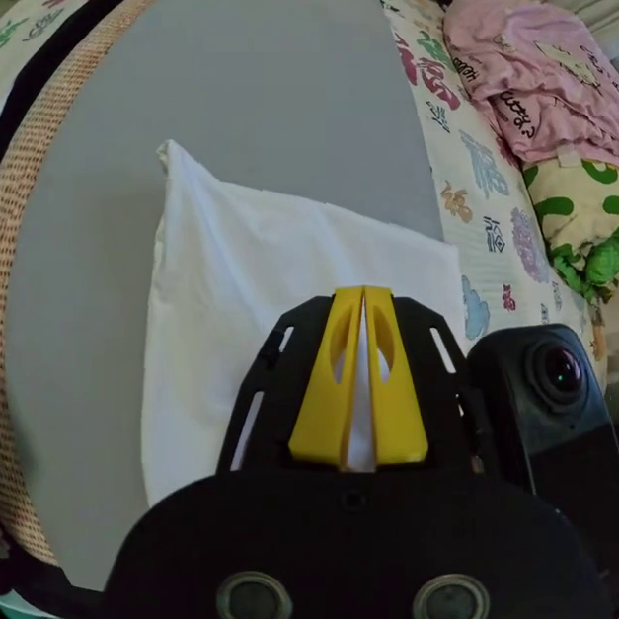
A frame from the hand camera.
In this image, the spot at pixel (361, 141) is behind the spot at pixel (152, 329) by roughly sixteen centimetres.
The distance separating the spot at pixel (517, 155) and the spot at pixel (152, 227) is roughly one hundred six centimetres.
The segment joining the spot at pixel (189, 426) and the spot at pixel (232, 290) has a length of thirteen centimetres.
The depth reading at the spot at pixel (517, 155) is sixty-seven centimetres.
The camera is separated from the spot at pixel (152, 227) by twenty-seven centimetres.
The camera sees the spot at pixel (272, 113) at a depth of thirty-four centimetres.
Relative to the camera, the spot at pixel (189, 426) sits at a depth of twenty-three centimetres.
